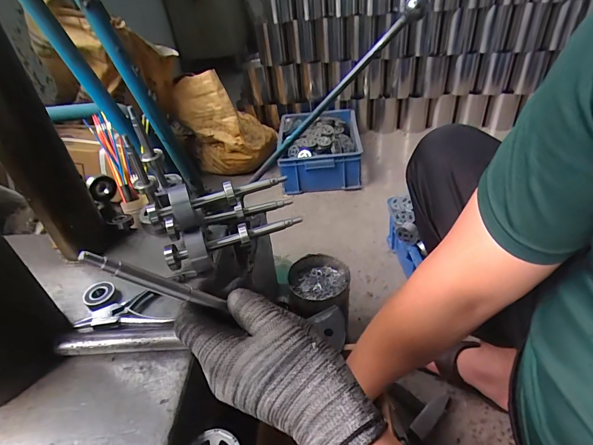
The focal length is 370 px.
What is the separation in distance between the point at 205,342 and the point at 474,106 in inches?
68.10

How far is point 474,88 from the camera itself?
1.59m

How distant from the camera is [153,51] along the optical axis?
1079mm

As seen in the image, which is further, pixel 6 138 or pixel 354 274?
pixel 354 274

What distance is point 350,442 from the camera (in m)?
0.22

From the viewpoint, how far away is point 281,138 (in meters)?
1.48

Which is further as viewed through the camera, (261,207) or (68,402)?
(261,207)

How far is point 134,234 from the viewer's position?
1.697 feet

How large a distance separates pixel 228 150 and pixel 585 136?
4.013 ft

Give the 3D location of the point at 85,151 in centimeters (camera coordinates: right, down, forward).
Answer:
(-53.4, -17.9, 93.7)

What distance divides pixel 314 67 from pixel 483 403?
4.690ft

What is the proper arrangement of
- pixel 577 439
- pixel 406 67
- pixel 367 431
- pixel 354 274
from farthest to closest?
pixel 406 67 → pixel 354 274 → pixel 577 439 → pixel 367 431

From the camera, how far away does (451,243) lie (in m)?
0.39

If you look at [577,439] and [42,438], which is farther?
[42,438]

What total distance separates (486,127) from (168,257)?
1.67 metres

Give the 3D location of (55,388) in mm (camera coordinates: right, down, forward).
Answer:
(-226, 155, 347)

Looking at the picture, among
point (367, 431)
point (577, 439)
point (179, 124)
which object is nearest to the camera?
point (367, 431)

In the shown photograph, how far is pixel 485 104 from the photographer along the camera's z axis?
1629mm

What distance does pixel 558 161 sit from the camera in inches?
10.38

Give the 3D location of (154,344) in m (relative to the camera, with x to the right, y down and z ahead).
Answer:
(-0.137, 0.118, 0.358)

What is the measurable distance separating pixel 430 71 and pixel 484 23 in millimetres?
250

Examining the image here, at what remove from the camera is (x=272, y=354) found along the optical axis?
240 mm

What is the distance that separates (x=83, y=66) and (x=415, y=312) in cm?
54.1
